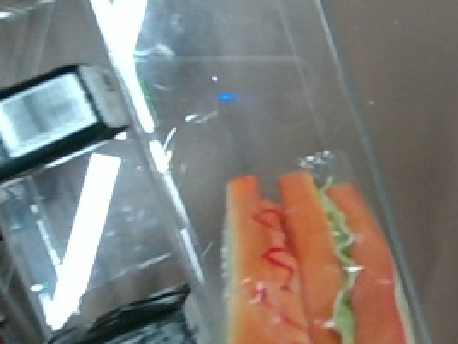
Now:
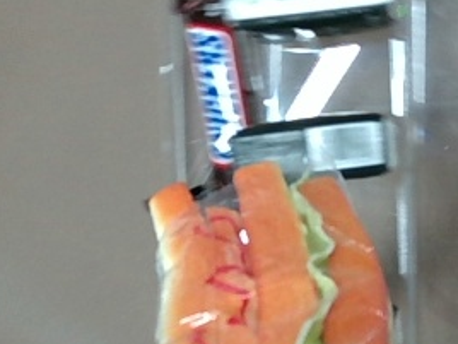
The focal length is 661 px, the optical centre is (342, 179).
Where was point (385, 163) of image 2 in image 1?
[97, 121]
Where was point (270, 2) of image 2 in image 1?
out of view
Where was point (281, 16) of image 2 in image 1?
out of view
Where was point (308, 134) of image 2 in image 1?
out of view
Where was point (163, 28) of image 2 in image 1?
out of view
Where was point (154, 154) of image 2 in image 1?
out of view
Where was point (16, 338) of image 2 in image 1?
out of view
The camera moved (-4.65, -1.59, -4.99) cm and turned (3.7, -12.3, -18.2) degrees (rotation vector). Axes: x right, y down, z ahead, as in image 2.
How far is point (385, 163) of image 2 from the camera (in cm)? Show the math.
Match in image 1: (97, 121)
Lens distortion: small
Without the rotation = (97, 121) rotated by (-3.7, 12.3, 18.2) degrees = (269, 117)
Parallax in x = 269 − 385 = -116 px
Pixels from centre = 269 − 342 = -73 px
Depth = (focal length × move right − pixels from centre × move ahead) ÷ parallax = (661 × (-4.65) − (-73) × (-4.99)) ÷ (-116) = (-3073.65 − 364.27) ÷ (-116) = -3437.92 ÷ (-116) = 29.6 cm
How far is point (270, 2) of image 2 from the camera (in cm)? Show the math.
Match in image 1: out of view, so can't triangulate
Depth ≈ 29.5 cm
